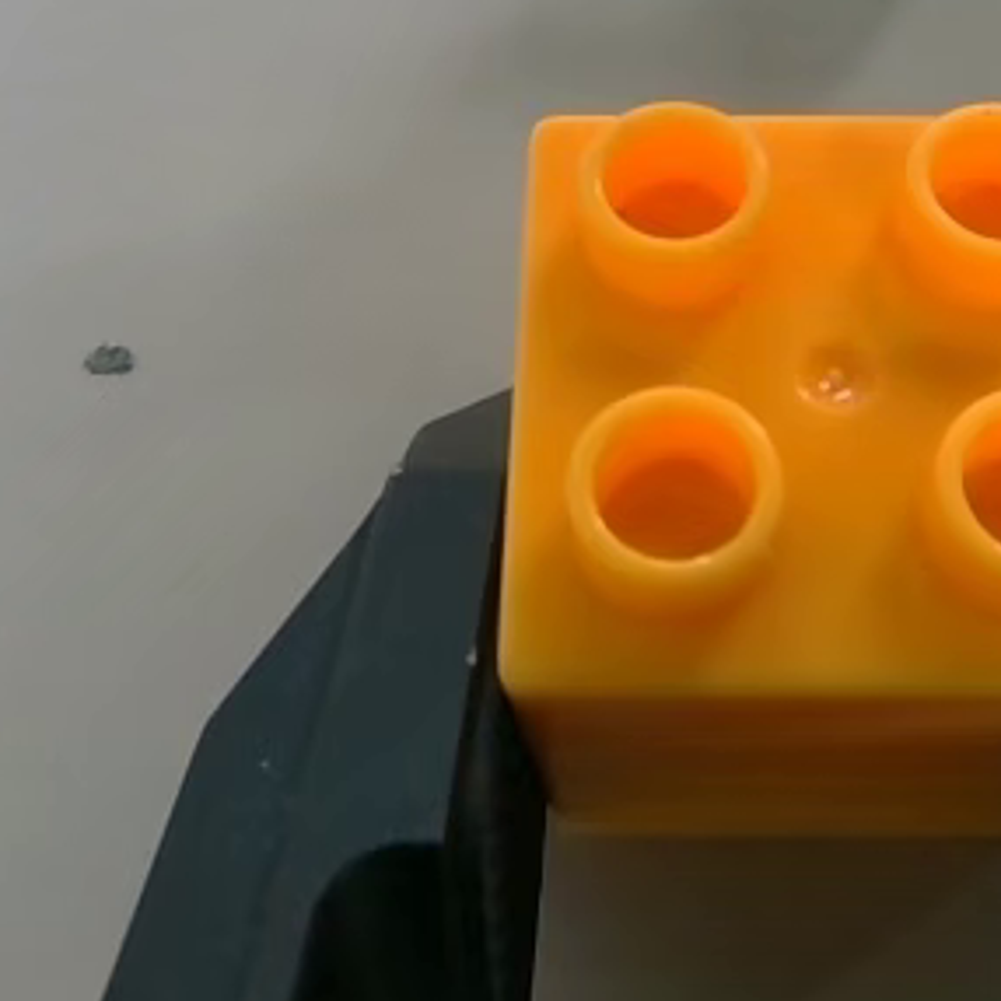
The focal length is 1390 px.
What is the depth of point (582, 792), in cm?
8.2
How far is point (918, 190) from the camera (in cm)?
7.2
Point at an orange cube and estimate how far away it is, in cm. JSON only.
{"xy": [848, 572], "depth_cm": 6.8}
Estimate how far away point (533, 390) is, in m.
0.074
